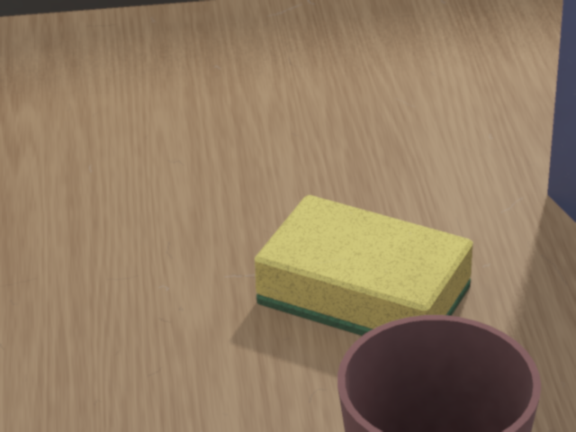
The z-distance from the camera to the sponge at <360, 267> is 870 mm.
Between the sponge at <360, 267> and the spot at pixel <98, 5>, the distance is 556 mm.
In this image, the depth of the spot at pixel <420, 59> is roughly 1081 mm.
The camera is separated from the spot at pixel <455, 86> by 1056 mm.
